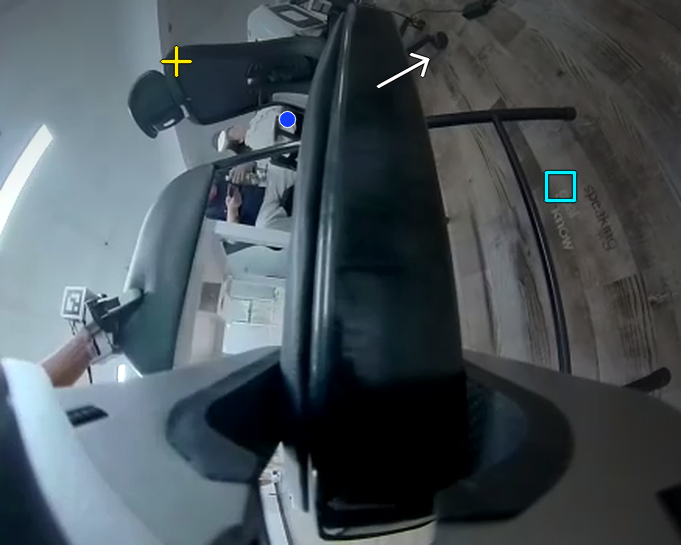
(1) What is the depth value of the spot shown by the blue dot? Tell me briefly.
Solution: 1720 millimetres, roughly.
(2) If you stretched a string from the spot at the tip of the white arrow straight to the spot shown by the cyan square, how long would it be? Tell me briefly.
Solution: Close to 877 millimetres.
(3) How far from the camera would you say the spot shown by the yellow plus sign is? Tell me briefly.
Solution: Looks like 465 millimetres.
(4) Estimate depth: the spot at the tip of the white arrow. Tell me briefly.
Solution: 728 millimetres or so.
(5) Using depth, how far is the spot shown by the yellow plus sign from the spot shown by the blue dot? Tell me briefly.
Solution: Roughly 1427 millimetres.
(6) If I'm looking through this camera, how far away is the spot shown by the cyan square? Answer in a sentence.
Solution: I'd estimate 315 millimetres.
